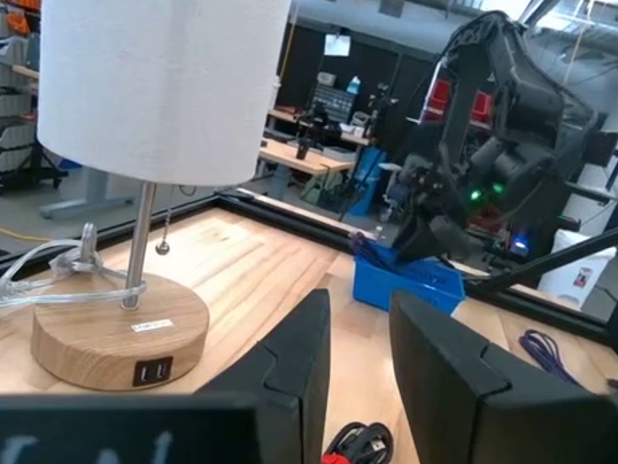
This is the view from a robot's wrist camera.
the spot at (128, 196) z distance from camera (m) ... 3.202
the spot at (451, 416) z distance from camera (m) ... 0.067
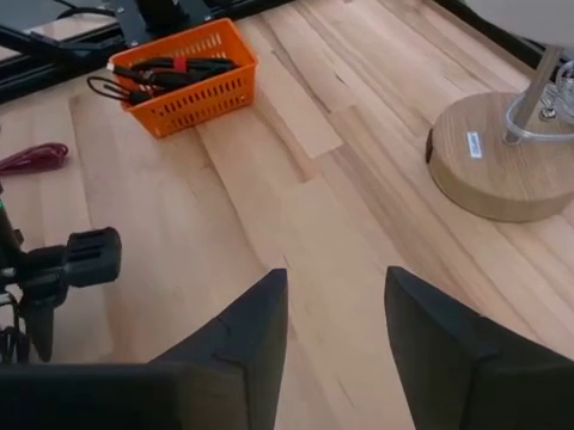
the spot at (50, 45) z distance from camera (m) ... 0.515
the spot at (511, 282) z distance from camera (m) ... 0.306
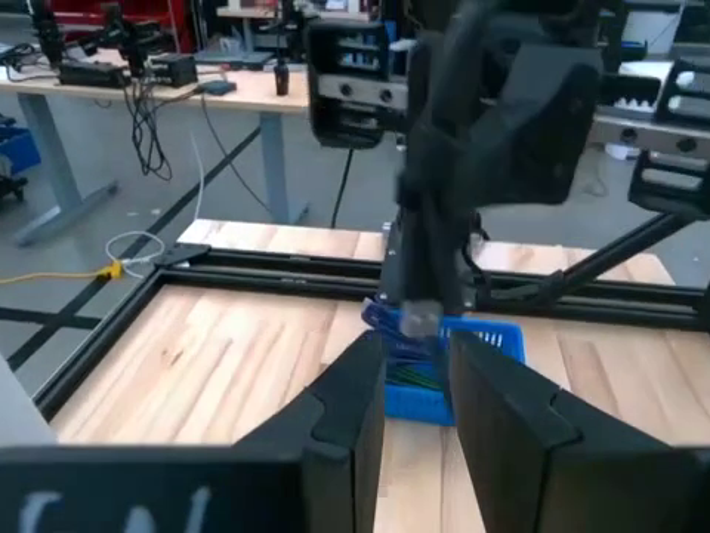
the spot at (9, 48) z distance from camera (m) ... 2.157
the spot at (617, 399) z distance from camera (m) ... 0.498
